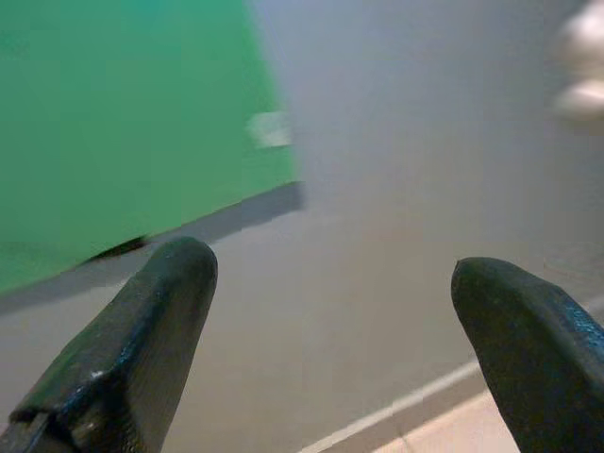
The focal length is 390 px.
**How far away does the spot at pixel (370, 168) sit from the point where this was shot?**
22.2 inches

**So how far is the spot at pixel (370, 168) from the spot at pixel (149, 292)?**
20.4 inches

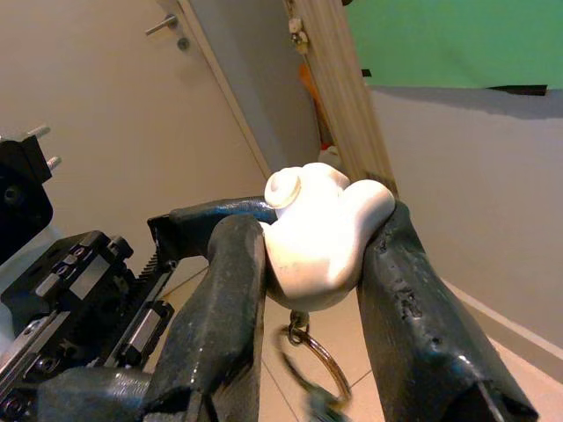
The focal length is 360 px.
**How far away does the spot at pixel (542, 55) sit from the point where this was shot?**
16.8 inches

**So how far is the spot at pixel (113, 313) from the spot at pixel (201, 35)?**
50.7 inches

